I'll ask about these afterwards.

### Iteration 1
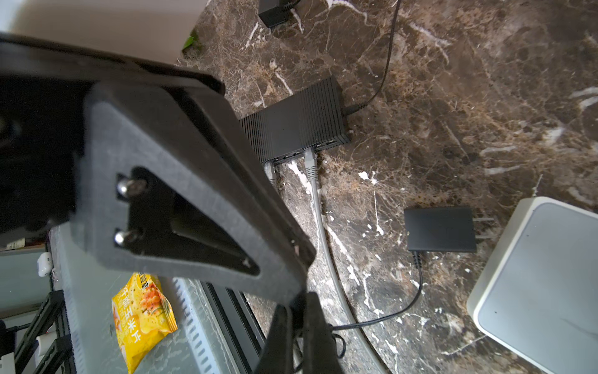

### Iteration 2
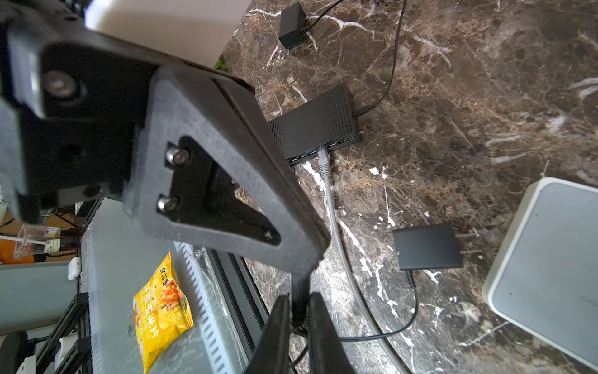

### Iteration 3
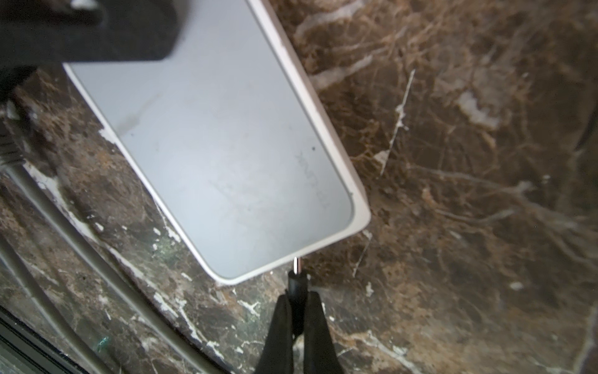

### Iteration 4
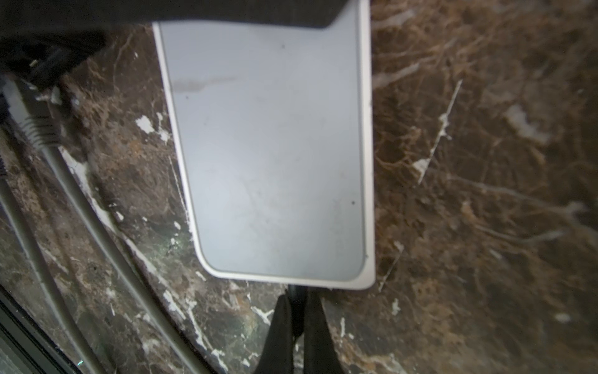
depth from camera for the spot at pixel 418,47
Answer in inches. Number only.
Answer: 2.8
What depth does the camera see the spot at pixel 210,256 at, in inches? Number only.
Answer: 3.3
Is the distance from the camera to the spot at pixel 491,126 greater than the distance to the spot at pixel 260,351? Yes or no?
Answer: No
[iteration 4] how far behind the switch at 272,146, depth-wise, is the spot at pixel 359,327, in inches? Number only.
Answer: 1.2
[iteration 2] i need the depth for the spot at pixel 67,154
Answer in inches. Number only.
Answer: 2.7
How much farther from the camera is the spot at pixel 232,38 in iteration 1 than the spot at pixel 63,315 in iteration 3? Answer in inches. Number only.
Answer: 7.2
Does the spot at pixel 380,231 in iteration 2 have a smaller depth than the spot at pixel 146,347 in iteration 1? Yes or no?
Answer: Yes
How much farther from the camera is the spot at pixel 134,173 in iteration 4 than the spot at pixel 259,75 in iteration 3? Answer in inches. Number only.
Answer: 2.1
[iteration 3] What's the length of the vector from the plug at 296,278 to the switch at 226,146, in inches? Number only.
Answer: 2.1
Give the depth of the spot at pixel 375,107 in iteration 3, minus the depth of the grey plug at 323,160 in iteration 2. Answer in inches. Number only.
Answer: -7.3
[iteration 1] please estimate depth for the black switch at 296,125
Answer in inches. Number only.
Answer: 9.6
